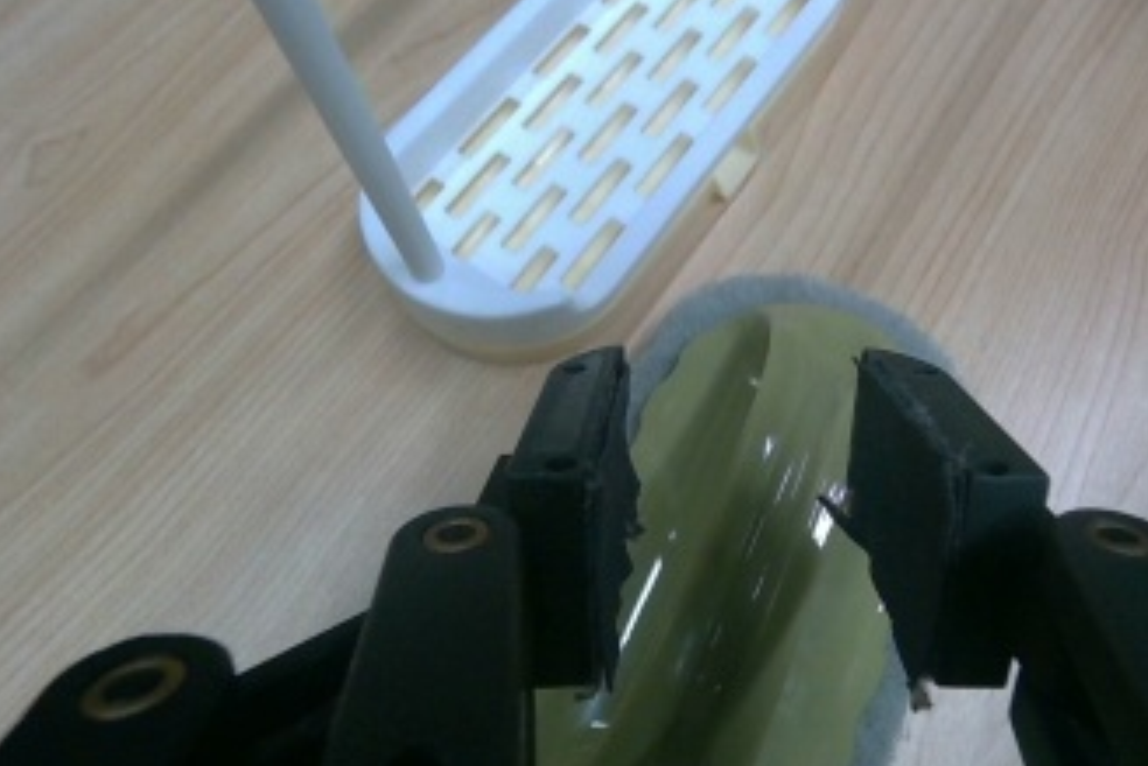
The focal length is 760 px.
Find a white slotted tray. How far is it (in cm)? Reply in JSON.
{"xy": [572, 134], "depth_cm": 20.3}
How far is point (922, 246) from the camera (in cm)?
20.5
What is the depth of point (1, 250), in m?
0.20
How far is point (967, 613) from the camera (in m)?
0.08
